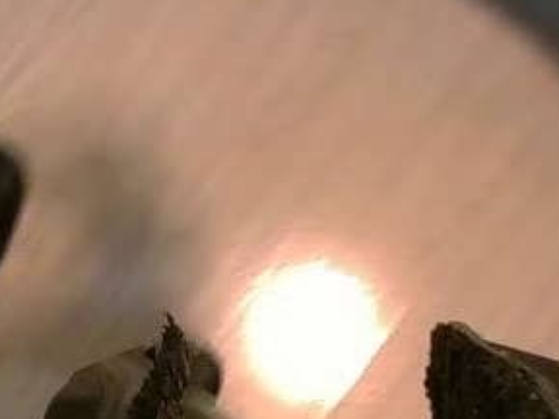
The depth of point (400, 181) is 65.4 centimetres.
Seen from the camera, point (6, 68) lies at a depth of 63.4 centimetres.
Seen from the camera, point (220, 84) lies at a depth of 64.8 centimetres.
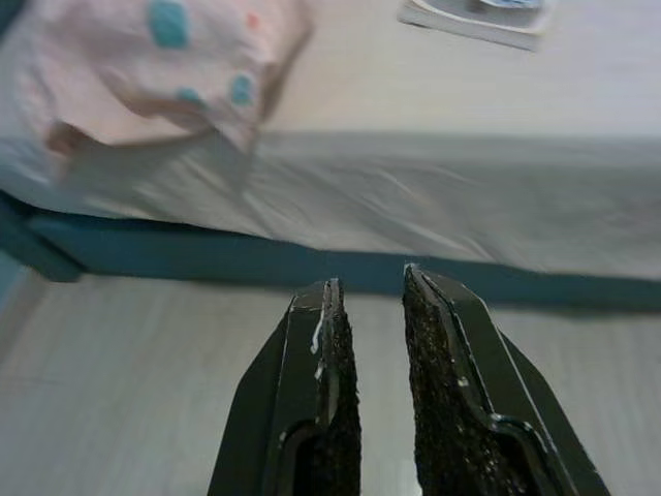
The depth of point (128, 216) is 72.2 centimetres.
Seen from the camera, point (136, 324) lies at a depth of 89.2 centimetres.
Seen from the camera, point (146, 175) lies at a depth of 61.7 centimetres.
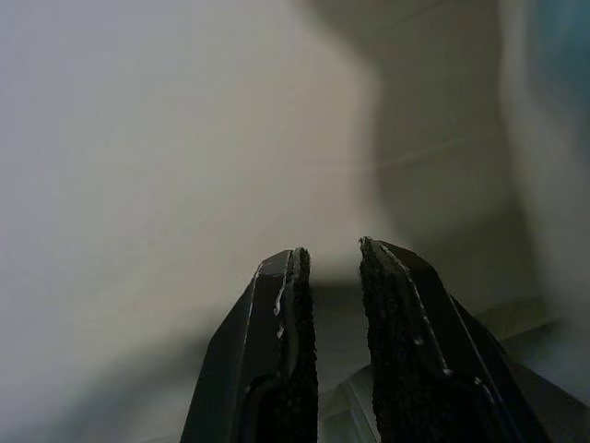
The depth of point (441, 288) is 7.3 centimetres.
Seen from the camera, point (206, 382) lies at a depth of 6.3 centimetres.
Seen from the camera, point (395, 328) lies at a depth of 7.4 centimetres.
